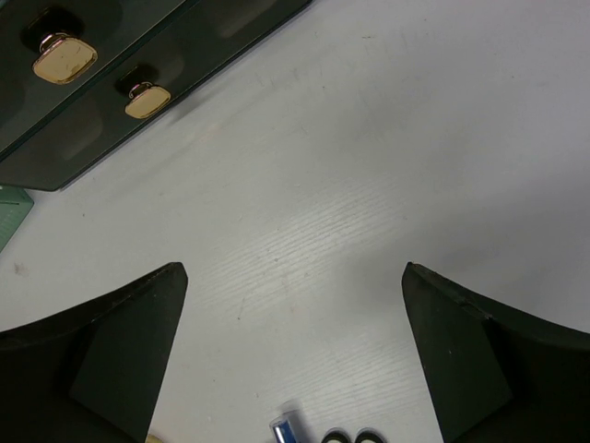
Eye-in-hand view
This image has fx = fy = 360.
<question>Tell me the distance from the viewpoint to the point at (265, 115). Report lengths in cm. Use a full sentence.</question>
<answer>The depth of the point at (265, 115) is 32.5 centimetres.</answer>
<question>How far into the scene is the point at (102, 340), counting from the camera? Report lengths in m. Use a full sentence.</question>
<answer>The point at (102, 340) has a depth from the camera of 0.088 metres.</answer>
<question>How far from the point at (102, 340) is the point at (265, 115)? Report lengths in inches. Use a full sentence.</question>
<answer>The vector from the point at (265, 115) to the point at (102, 340) has a length of 10.5 inches.</answer>
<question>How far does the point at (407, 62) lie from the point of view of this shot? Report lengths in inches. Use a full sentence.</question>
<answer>The estimated depth of the point at (407, 62) from the camera is 11.4 inches.</answer>
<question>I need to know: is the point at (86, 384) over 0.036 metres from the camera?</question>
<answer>Yes.</answer>
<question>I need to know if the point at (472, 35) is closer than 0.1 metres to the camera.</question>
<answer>No.</answer>
